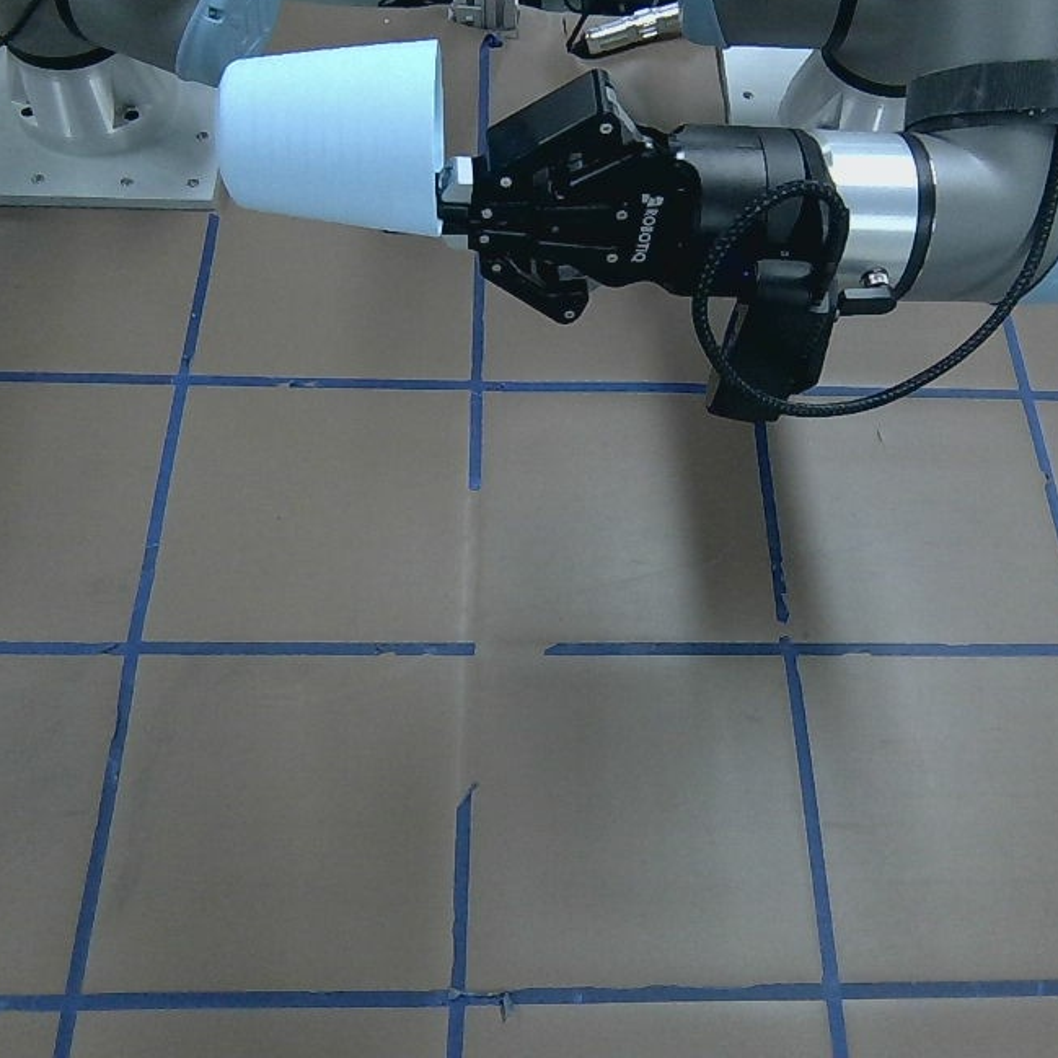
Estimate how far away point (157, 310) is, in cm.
99.6
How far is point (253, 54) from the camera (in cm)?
95.3
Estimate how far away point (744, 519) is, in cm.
92.0
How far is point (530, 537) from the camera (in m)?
0.90
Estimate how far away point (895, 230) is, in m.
0.49
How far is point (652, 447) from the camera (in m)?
0.95
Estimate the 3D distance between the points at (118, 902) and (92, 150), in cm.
67.5
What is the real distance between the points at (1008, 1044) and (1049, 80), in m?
0.60
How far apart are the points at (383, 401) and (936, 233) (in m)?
0.56
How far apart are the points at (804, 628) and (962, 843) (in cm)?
18.6
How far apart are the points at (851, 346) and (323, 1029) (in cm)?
68.2
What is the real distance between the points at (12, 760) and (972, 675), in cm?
70.3
